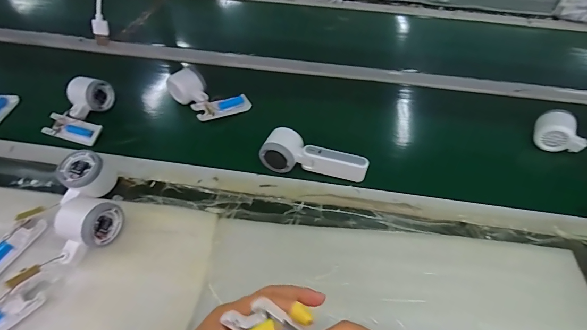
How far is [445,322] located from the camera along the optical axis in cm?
35.4

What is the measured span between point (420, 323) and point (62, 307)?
417mm

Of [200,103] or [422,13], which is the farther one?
[422,13]

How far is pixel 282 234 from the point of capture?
1.497 feet

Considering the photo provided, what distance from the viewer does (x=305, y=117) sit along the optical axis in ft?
2.79

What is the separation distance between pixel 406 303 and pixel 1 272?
0.51 m

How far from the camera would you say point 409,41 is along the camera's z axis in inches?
38.86

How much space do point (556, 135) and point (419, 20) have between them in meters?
0.57

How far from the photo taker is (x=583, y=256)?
0.42 m

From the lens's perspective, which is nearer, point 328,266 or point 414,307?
point 414,307

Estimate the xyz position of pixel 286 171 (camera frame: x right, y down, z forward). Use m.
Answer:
(-0.010, 0.011, 0.522)

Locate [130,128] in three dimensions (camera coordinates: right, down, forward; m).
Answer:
(-0.294, -0.065, 0.609)

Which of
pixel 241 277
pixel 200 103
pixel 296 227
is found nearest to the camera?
pixel 241 277

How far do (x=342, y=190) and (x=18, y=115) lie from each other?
0.64 meters

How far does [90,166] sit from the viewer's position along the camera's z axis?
48.7 cm

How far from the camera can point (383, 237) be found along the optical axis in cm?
43.9

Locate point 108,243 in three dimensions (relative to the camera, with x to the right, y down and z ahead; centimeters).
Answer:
(-24.1, 10.4, 43.7)

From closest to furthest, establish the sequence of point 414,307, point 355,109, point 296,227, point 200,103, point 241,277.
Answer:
point 414,307, point 241,277, point 296,227, point 200,103, point 355,109

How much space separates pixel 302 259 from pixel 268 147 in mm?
181

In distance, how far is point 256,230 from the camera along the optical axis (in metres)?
0.46

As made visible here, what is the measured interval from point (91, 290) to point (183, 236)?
0.12m

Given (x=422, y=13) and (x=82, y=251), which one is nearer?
(x=82, y=251)

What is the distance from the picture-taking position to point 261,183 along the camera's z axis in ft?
1.70
